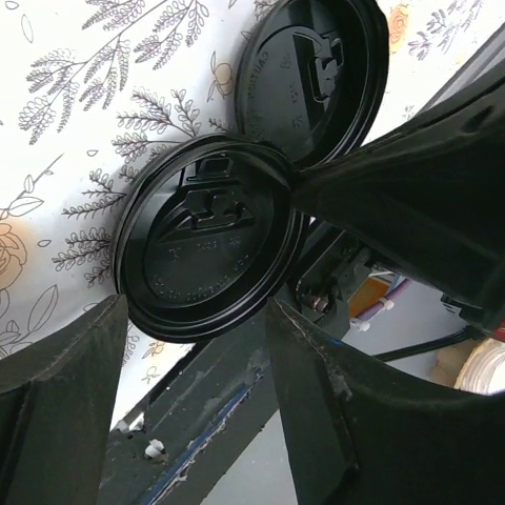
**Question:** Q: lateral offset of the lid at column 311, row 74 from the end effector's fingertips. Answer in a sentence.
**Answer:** The left/right displacement of the lid at column 311, row 74 relative to the tool tip is 55 mm to the right.

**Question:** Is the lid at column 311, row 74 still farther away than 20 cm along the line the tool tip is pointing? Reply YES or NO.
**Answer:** NO

